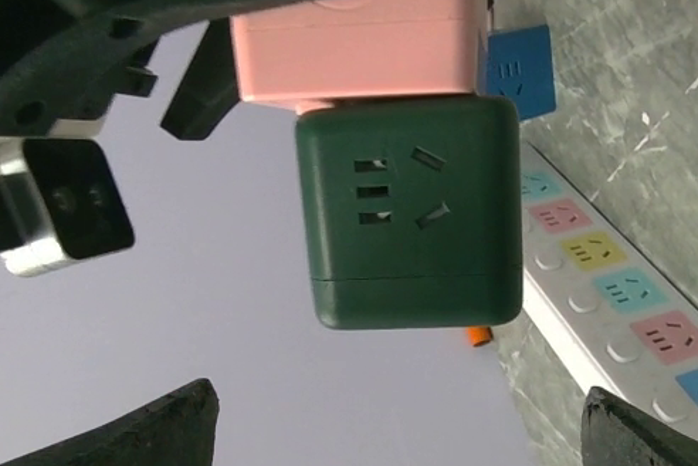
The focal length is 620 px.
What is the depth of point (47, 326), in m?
0.702
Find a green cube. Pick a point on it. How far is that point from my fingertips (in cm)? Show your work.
Where the fingertips would meet: at (398, 398), depth ≈ 14.9 cm
Green cube: at (413, 210), depth ≈ 15.3 cm
Ahead = object depth - fingertip depth = 15.3 - 14.9 = 0.4 cm
Right of the fingertips ≈ 0.3 cm
Down from the fingertips ≈ -4.6 cm
Total distance = sqrt(ahead^2 + right^2 + down^2) = sqrt(0.4^2 + 0.3^2 + (-4.6)^2) = 4.6 cm
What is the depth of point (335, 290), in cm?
16.1
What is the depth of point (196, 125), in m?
0.219
